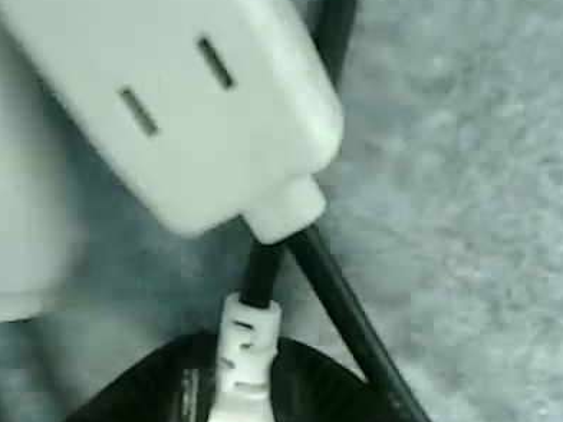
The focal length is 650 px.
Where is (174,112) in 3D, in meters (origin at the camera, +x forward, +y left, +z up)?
(0.089, 0.015, 0.013)

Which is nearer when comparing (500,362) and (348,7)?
(348,7)

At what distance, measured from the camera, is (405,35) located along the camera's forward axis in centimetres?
10.5

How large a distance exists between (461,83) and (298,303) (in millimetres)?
51

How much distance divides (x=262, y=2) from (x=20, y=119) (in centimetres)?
4.1

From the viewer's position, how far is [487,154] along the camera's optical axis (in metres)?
0.11

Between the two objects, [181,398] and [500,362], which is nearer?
[181,398]

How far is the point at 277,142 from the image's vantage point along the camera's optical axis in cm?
9.0

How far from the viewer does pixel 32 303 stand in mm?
115

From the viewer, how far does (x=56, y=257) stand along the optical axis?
106mm

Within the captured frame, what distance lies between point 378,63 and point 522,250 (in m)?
0.04

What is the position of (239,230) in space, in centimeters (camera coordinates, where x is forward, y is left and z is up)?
(11.9, 0.8, -0.4)

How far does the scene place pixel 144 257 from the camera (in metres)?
0.12

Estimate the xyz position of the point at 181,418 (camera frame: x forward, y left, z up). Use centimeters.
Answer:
(10.7, 1.7, -3.5)

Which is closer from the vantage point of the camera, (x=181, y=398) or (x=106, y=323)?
(x=181, y=398)

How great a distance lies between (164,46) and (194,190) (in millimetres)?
20

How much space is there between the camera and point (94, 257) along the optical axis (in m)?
0.12

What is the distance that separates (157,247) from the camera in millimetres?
121

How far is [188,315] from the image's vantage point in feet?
0.42

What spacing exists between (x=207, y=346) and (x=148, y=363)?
1.2 centimetres

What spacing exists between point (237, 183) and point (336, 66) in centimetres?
2.9
